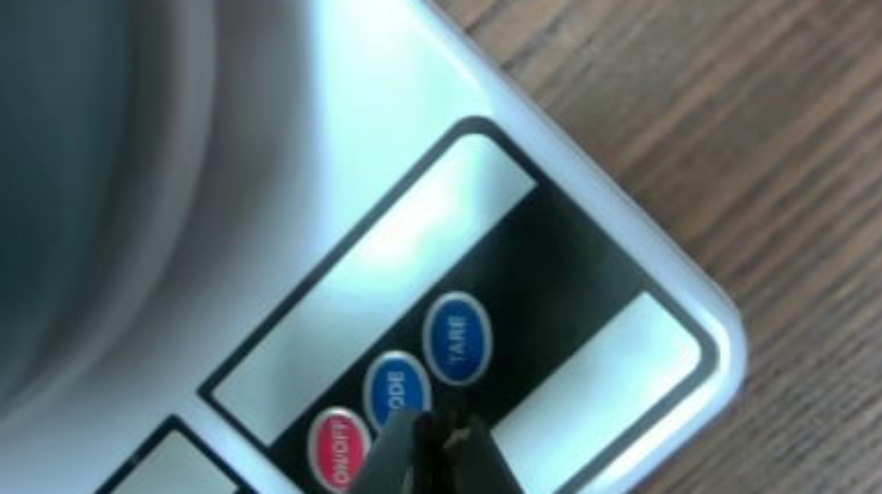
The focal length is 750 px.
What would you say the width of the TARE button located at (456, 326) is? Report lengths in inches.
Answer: 0.4 in
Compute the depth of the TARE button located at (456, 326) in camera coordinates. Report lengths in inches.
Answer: 4.8 in
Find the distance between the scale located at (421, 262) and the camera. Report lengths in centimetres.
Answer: 12.1 cm
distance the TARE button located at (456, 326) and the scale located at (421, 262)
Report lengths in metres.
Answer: 0.012 m
